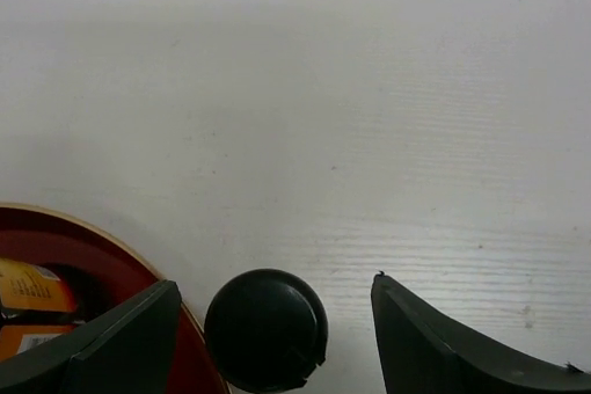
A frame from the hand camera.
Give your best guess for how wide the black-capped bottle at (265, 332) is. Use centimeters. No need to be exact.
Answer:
About 4 centimeters across.
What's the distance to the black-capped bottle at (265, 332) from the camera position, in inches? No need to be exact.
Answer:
6 inches from the camera.
